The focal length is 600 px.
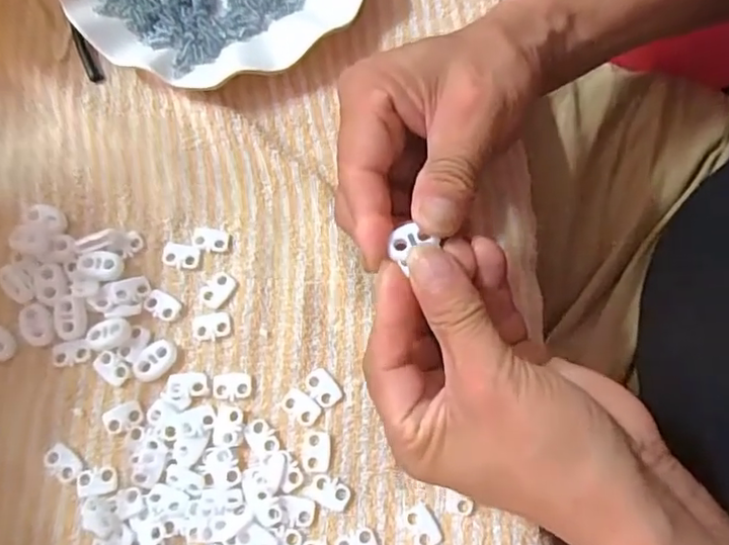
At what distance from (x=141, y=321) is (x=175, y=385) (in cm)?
3.9

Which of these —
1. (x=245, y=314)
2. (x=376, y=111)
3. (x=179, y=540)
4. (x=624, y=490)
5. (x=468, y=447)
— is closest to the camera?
(x=624, y=490)

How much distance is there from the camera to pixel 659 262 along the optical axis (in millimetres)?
377

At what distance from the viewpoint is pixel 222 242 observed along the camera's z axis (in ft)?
1.041

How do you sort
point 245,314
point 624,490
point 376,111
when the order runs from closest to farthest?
point 624,490 < point 376,111 < point 245,314

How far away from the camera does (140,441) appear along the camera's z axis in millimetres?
284

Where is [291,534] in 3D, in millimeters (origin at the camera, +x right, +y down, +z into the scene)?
(-33, 119, 270)

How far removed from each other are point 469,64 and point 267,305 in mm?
150

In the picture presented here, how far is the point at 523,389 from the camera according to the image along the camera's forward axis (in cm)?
21.2

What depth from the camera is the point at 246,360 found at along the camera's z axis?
0.978 ft

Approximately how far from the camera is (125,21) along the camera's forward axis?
0.344 metres

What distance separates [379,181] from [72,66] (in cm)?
22.4

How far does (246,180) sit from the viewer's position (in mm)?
328

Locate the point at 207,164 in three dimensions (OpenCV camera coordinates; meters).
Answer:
(-0.086, -0.059, 0.333)

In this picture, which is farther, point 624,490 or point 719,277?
point 719,277

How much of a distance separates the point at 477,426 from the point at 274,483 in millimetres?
109

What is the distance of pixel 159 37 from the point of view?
33.9 cm

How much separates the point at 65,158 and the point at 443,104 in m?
0.215

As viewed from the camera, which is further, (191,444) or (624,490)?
(191,444)

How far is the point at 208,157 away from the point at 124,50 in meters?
0.073

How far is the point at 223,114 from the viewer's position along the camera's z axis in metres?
0.332

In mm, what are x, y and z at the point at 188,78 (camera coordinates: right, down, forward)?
(-94, -104, 327)
